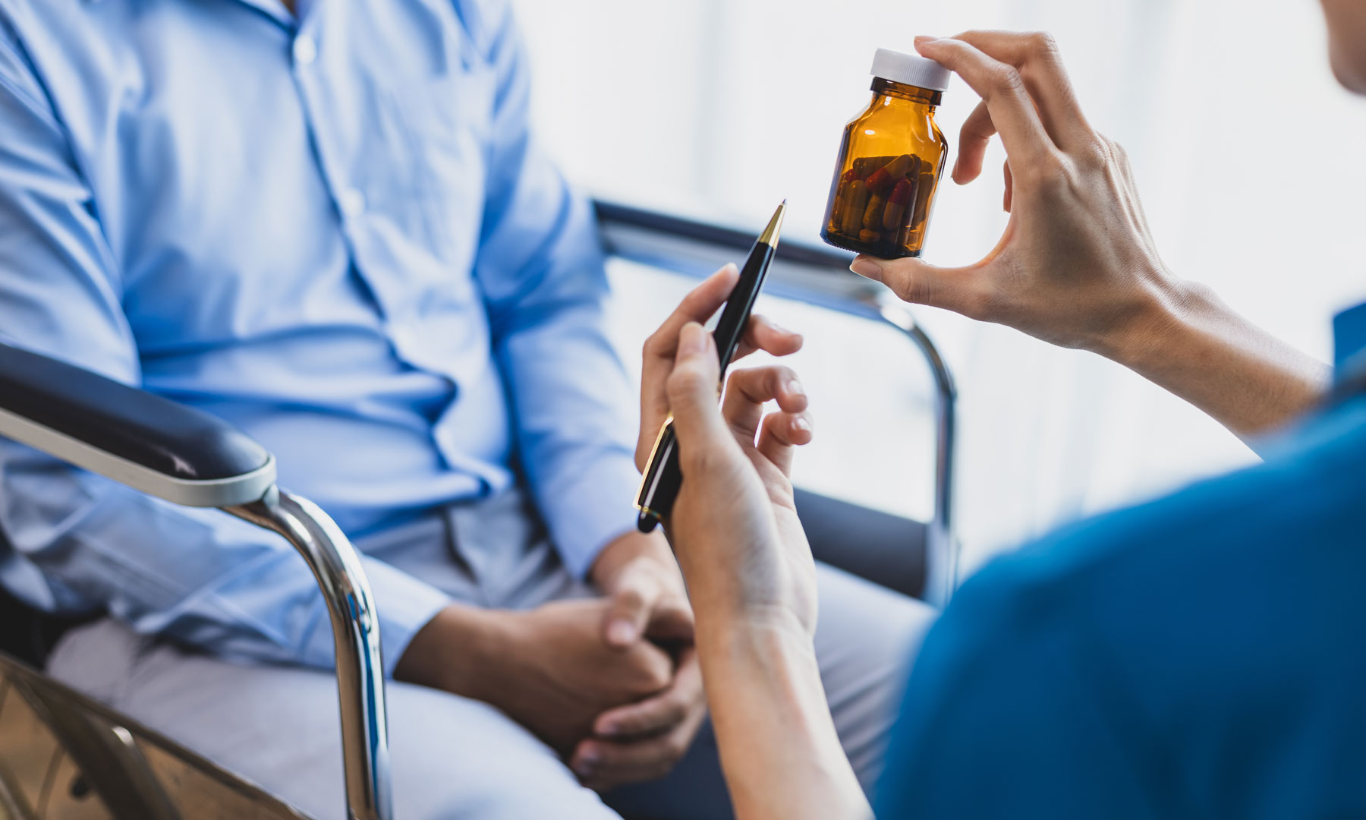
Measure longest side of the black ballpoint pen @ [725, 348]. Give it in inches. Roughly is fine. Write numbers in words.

Five inches

